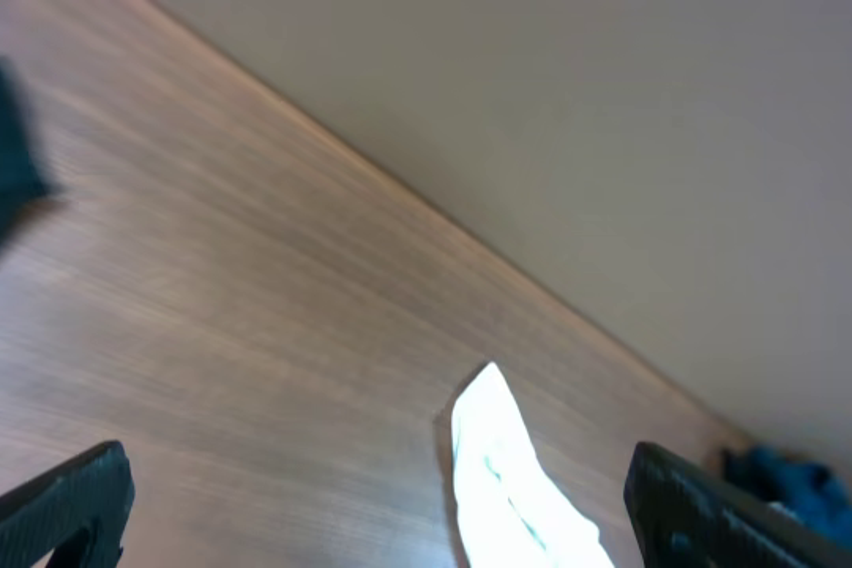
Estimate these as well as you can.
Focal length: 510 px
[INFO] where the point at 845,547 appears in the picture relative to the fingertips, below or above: below
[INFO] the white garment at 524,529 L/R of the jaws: right
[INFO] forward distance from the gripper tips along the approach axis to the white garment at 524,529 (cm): 20.9
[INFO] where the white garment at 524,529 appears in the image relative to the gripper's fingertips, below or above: below
